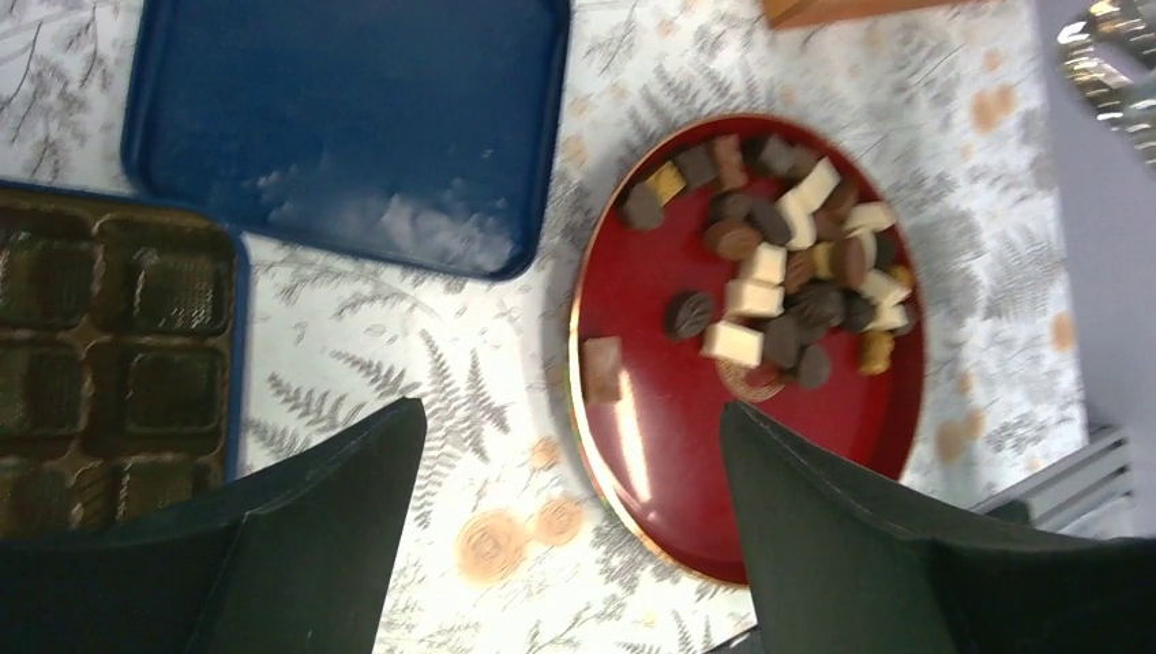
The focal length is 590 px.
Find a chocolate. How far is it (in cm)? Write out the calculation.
Pixel: (691, 305)
Endpoints: (688, 290), (688, 338)
Span in the image = 338 - 290 = 48 px
Physical span ≈ 2.9 cm
Distance from the camera = focal length × physical span / span in the image = 590 × 2.9 / 48 = 35.6 cm
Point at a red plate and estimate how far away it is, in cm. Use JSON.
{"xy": [648, 436], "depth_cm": 35.2}
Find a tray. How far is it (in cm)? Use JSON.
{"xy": [338, 121], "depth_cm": 28.1}
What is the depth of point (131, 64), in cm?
24.4
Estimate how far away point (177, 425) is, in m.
0.24
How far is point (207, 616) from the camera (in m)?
0.06
